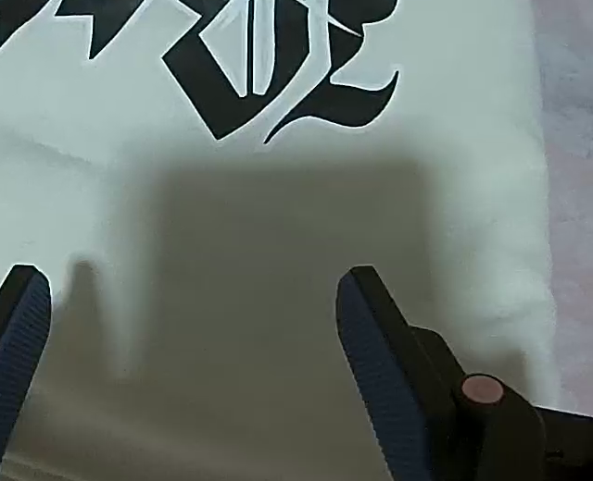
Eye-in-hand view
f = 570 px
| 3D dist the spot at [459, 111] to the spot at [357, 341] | 0.100 metres |
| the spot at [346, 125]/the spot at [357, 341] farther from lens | the spot at [346, 125] |
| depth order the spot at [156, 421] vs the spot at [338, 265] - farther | the spot at [338, 265] |
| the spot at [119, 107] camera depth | 0.165 metres |
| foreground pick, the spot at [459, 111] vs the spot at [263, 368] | the spot at [263, 368] |
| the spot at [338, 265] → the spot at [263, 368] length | 0.035 metres |
